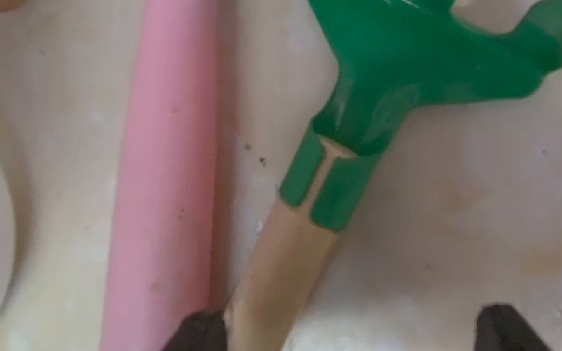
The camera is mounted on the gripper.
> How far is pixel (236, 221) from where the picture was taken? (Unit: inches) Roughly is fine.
5
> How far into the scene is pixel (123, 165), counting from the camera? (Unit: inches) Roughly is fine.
5
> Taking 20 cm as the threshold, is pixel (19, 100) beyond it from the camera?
no
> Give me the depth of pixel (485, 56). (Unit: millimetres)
96
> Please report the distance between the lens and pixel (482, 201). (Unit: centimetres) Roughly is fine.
12
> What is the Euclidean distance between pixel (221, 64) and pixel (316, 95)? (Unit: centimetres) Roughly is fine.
3
